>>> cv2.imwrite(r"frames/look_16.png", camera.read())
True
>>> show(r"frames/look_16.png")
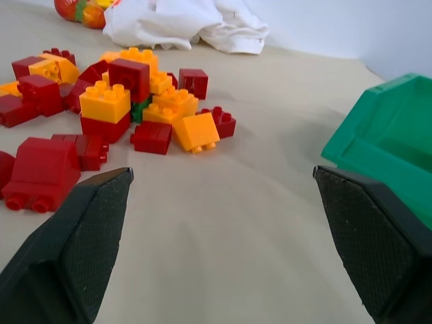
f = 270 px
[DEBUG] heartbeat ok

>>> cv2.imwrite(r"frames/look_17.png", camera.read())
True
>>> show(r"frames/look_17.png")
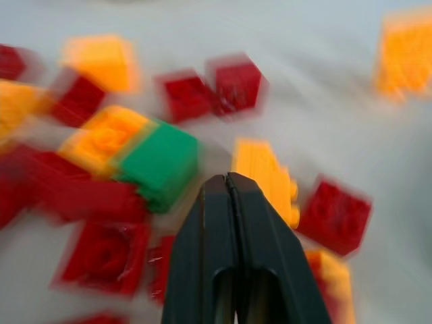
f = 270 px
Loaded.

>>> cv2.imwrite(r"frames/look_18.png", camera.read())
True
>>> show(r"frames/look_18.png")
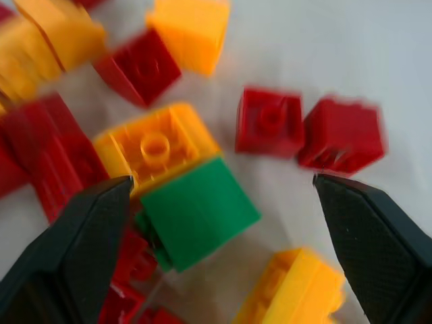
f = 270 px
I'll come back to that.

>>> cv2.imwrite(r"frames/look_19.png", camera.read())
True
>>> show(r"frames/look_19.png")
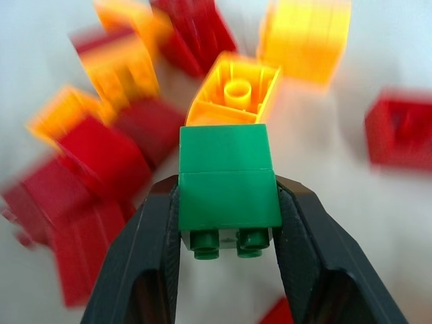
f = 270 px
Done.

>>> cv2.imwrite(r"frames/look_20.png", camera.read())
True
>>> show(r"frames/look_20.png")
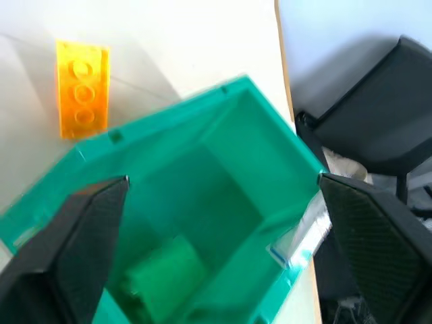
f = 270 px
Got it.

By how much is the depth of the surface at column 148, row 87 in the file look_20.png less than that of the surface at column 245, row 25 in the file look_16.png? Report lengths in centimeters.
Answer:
31.7
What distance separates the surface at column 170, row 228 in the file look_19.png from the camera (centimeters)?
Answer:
6.9
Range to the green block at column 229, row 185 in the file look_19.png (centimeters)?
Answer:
8.6
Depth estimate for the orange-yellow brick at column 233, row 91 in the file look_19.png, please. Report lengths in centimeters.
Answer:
13.9
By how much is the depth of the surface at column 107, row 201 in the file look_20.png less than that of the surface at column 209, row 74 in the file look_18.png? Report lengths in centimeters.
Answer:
7.9
